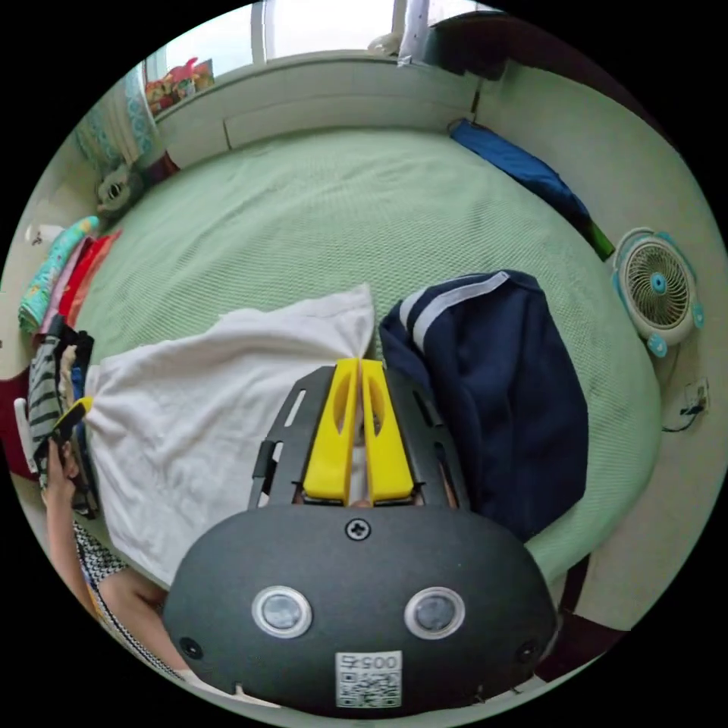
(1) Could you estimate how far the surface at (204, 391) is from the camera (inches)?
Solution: 7.6 inches from the camera.
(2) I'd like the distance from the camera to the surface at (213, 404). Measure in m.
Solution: Its depth is about 0.186 metres.
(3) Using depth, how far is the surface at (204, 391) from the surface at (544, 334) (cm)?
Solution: They're about 38.4 centimetres apart.
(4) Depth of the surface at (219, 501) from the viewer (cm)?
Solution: 15.5 centimetres or so.
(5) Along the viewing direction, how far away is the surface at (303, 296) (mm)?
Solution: Estimated at 237 millimetres.
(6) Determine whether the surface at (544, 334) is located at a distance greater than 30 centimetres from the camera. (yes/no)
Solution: no
